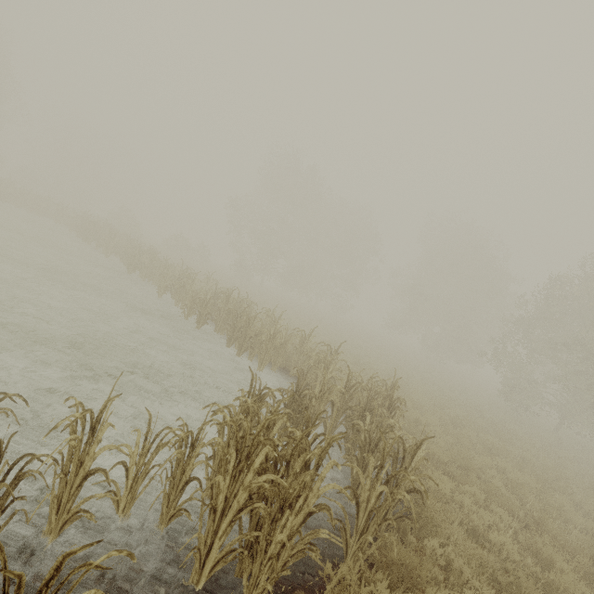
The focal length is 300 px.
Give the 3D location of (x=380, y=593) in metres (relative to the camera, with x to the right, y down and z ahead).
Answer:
(1.00, 3.54, 3.55)

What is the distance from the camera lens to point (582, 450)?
653 inches

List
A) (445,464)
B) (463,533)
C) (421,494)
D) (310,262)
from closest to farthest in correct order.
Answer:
(421,494) < (463,533) < (445,464) < (310,262)

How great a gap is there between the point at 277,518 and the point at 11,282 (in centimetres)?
1201

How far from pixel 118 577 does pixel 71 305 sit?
9.42 metres

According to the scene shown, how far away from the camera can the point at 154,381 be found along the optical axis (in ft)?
24.0

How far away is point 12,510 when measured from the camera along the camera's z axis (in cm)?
331

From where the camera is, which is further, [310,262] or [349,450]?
[310,262]

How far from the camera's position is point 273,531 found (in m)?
3.10

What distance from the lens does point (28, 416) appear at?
4.80 metres

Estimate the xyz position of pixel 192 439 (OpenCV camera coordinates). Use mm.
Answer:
(-1255, 1713, 3570)

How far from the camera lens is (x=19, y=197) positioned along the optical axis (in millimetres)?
25094

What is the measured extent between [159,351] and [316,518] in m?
6.54

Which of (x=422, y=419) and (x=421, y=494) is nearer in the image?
(x=421, y=494)

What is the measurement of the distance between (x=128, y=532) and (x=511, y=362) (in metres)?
24.6

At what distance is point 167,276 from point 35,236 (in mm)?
10413

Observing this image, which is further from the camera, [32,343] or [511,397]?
[511,397]

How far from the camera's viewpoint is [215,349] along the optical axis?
36.1 feet

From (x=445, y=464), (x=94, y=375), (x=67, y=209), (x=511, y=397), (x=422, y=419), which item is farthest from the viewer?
(x=67, y=209)

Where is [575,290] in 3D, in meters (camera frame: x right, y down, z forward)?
(17.12, -0.43, 18.23)

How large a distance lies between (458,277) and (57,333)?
34002 mm

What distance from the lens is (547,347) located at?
61.9ft
